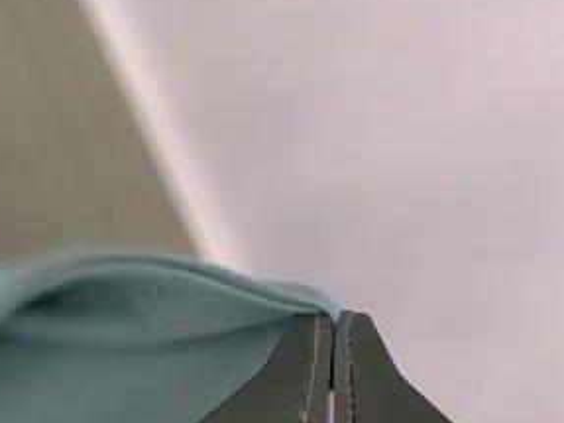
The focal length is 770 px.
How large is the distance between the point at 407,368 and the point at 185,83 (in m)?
0.232

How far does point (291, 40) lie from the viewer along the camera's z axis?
0.430 metres

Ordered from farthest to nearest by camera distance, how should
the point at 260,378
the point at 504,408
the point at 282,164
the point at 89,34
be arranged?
the point at 89,34
the point at 282,164
the point at 504,408
the point at 260,378

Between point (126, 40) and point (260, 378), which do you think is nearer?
point (260, 378)

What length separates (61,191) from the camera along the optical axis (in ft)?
1.531

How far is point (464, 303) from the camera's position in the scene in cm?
39.7

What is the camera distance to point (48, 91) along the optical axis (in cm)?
48.1

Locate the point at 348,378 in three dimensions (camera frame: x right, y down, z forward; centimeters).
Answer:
(0.9, 2.3, 10.6)

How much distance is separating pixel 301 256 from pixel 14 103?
0.193 m

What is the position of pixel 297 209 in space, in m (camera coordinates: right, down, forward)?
(0.010, -0.001, 0.471)

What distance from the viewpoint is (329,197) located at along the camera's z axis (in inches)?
17.61

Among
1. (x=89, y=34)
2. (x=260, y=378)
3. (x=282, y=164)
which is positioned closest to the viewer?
(x=260, y=378)

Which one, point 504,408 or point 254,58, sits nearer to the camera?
point 504,408

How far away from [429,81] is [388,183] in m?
0.065

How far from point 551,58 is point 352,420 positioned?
0.874ft

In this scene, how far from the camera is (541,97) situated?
1.072 ft

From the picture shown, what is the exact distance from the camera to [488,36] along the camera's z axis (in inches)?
13.26

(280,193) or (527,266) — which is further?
(280,193)

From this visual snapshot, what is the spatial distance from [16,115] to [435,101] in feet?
0.813

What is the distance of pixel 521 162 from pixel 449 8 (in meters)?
0.077

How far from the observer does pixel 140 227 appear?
487 mm

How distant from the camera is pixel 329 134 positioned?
431 mm

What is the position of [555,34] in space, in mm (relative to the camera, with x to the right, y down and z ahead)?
(114, -73, 313)
